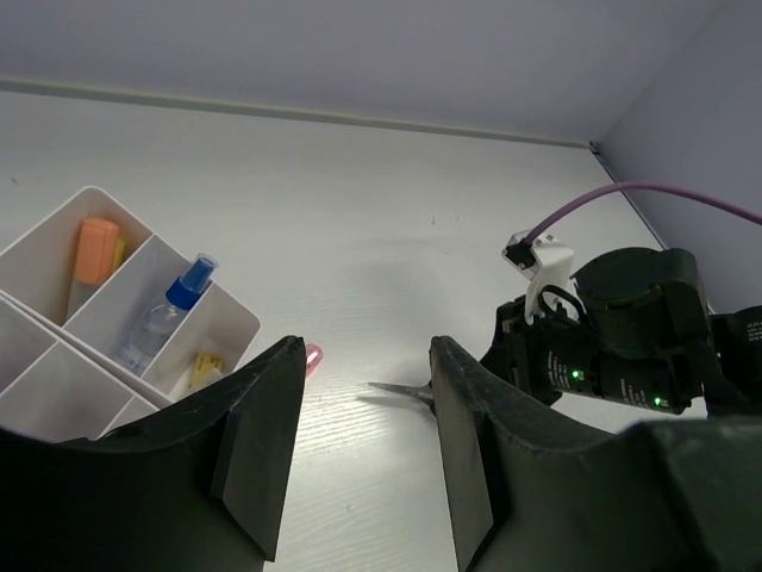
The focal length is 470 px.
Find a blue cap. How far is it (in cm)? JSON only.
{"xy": [188, 286], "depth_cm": 33.8}
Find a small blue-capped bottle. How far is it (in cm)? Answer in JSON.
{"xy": [160, 321], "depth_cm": 34.3}
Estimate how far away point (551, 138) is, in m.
0.903
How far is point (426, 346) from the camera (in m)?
0.509
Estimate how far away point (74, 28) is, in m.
0.510
